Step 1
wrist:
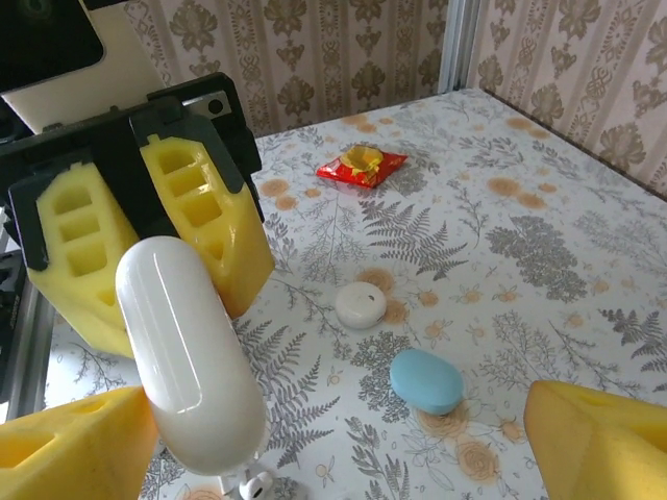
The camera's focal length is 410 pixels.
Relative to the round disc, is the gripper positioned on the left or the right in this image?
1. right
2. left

2.

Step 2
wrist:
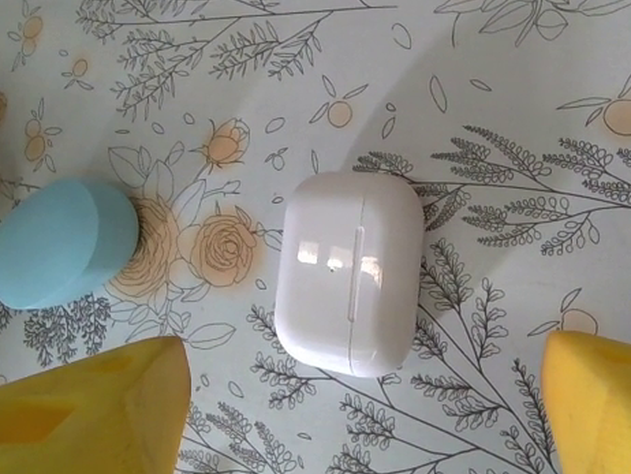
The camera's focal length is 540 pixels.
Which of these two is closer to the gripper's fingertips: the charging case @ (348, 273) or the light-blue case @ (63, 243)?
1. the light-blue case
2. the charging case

2.

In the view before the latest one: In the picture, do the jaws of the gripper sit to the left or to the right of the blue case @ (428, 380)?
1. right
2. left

2.

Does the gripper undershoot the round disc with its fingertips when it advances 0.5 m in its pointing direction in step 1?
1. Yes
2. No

2.

